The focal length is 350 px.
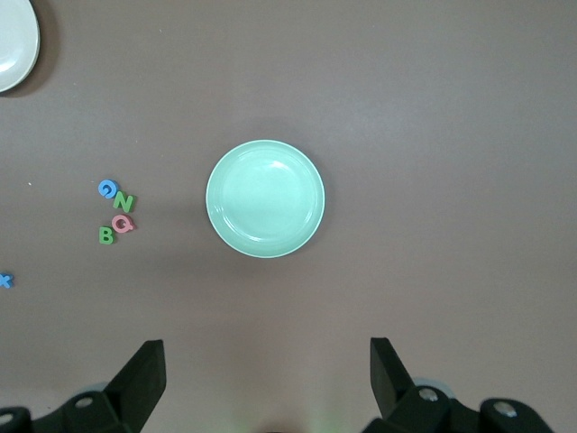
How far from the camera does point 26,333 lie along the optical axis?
66.5 cm

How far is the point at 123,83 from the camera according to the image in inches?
22.87

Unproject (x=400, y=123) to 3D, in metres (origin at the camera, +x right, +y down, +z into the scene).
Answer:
(0.183, -0.158, 0.579)

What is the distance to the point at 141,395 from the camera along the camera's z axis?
124mm

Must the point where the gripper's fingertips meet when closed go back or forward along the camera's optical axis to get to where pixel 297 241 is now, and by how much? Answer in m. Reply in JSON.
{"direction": "forward", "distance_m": 0.437}

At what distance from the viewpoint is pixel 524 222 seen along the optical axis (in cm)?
60.1

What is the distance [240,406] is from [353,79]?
0.637m

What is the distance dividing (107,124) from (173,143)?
0.386ft

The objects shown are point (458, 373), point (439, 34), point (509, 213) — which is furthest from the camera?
point (458, 373)

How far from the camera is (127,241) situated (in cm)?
62.7

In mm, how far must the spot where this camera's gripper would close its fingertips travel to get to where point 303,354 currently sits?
531

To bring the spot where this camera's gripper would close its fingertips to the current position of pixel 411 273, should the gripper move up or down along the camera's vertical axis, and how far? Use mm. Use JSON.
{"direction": "down", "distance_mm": 40}

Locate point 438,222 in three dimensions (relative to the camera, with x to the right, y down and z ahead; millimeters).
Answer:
(258, 8, 605)

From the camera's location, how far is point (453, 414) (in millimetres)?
99

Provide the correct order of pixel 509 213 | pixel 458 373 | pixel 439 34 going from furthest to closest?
pixel 458 373, pixel 509 213, pixel 439 34

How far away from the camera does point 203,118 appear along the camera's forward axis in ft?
1.925

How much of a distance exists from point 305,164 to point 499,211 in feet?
1.138

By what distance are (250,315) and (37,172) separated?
45.5 cm

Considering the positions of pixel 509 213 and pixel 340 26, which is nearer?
pixel 340 26

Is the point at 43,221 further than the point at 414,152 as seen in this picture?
Yes

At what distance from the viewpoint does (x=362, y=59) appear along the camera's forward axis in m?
0.564

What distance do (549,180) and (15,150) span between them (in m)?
0.923

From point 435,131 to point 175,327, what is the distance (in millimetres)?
581

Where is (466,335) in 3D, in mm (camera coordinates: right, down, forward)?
(325, 216, 639)

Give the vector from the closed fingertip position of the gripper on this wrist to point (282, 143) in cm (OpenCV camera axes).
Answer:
(-0.2, -18.0, 40.3)

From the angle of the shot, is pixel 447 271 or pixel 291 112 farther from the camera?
pixel 447 271

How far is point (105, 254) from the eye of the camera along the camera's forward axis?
0.633 m
